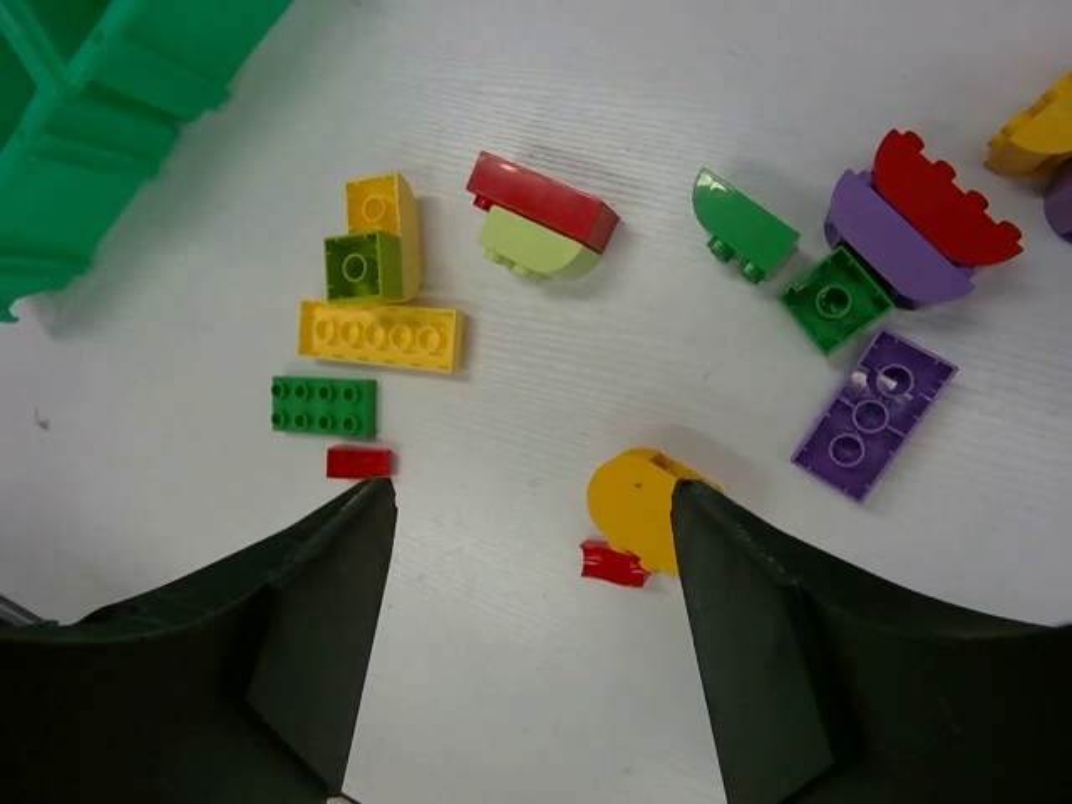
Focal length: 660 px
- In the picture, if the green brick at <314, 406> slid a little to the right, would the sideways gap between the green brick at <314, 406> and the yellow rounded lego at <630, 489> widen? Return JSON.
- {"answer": "no"}
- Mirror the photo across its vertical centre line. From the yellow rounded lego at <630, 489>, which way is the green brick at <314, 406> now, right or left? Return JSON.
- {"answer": "right"}
